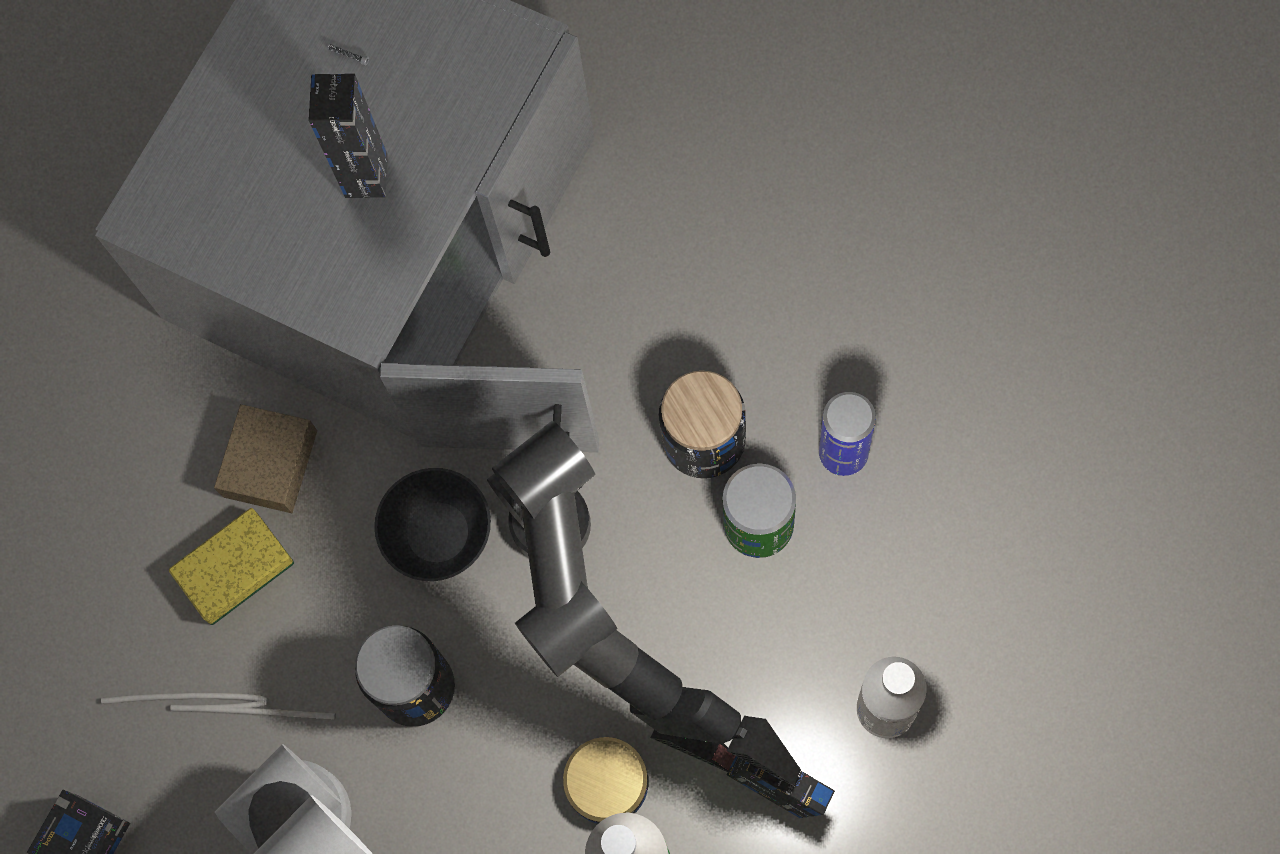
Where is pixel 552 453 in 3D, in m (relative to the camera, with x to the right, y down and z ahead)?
(-0.079, 0.024, 1.831)

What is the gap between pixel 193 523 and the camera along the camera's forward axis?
7.165 feet

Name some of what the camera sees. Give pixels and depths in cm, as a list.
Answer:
- jar (404,675): 198.7 cm
- can (846,433): 203.7 cm

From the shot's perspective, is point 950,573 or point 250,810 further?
point 950,573

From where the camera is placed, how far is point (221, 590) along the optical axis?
6.990 ft

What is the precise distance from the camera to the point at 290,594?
2.156 metres

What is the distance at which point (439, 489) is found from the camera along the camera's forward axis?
2.166 m

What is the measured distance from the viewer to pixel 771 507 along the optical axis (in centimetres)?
204.3

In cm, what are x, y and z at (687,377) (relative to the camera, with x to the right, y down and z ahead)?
(4.9, -5.1, 208.5)

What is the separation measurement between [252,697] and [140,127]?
0.677m

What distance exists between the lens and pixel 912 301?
2216 millimetres

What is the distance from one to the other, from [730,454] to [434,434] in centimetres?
31.3

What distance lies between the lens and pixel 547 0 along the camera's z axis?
2.345 m

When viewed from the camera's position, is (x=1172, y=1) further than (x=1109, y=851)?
Yes

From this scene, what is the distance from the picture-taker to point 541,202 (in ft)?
7.222

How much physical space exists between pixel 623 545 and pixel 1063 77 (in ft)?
2.382

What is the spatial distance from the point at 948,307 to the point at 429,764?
2.423ft

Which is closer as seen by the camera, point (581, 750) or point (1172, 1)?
point (581, 750)
